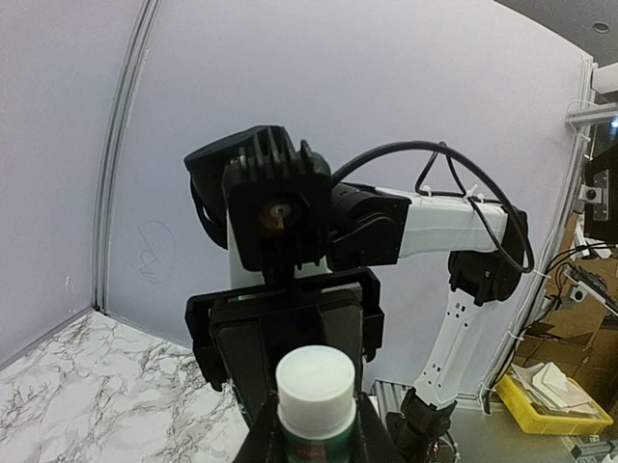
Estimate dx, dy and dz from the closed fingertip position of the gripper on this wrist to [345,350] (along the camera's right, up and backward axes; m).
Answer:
(0.012, 0.004, -0.043)

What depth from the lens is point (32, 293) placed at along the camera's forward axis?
18.81 inches

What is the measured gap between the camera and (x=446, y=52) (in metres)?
0.558

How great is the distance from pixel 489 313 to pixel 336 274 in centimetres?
32.9

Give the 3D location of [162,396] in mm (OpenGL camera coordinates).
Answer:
(-272, -283, -492)

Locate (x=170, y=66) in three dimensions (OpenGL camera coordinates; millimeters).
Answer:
(-318, 378, -601)

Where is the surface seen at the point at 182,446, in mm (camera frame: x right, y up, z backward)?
(-205, -321, -404)

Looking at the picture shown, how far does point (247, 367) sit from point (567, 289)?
0.839 meters

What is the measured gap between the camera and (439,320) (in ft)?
2.245

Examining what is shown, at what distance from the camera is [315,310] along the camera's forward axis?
0.149m

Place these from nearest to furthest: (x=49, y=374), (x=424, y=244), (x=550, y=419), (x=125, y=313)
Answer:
1. (x=424, y=244)
2. (x=49, y=374)
3. (x=550, y=419)
4. (x=125, y=313)

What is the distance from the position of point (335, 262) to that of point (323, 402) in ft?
0.552

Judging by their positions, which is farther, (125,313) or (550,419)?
(125,313)

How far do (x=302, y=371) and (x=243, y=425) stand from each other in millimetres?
525

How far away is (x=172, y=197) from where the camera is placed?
26.01 inches

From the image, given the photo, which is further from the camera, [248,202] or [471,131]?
[471,131]

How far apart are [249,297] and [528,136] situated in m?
0.694

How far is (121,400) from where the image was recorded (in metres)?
0.445

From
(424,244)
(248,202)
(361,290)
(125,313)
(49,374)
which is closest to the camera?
(248,202)

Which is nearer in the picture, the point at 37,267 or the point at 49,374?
the point at 49,374

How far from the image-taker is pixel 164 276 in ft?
2.294

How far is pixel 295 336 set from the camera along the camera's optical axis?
0.498 ft

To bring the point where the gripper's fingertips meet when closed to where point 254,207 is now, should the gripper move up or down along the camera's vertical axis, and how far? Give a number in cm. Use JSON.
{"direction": "up", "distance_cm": 6.3}

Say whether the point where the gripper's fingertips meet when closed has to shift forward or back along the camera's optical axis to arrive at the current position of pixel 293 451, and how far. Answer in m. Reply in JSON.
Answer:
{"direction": "back", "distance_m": 0.018}

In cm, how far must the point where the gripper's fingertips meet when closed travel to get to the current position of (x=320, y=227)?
6.6

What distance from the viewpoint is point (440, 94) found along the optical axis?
57.8cm

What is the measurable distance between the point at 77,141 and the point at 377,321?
0.678 meters
